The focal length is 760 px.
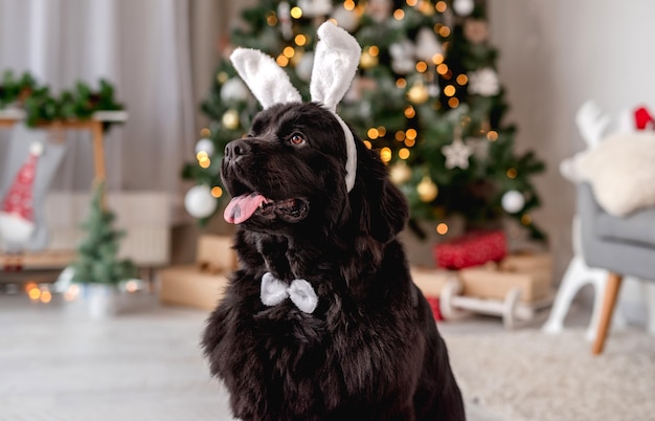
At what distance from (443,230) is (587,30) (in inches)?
44.9

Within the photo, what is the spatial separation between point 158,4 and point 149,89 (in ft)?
1.40

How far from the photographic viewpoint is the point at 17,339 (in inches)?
107

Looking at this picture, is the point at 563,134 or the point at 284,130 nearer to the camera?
the point at 284,130

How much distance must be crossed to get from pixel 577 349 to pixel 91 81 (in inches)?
102

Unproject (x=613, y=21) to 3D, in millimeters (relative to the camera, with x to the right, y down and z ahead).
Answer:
(1255, -828, 3324)

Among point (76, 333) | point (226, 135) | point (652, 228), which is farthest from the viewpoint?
point (226, 135)

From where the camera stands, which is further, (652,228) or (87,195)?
(87,195)

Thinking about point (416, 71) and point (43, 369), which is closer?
point (43, 369)

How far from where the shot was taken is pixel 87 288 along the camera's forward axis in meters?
3.15

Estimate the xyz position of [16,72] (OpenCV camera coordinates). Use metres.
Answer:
(-1.50, -0.66, 3.65)

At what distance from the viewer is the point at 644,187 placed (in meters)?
2.24

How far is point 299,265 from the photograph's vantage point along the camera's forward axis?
124cm

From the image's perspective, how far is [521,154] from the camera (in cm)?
397

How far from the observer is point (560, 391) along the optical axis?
2117mm

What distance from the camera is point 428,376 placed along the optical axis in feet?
4.44

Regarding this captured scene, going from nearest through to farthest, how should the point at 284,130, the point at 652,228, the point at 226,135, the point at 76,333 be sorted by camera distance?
the point at 284,130
the point at 652,228
the point at 76,333
the point at 226,135

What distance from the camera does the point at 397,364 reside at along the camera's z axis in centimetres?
121

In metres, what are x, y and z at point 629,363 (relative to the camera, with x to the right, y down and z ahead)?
(0.95, 0.48, 2.39)

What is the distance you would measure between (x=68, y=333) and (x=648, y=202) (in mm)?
2052

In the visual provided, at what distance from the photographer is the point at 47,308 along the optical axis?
10.7 ft

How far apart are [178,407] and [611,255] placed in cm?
141

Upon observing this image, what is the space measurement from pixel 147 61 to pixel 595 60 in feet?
7.15
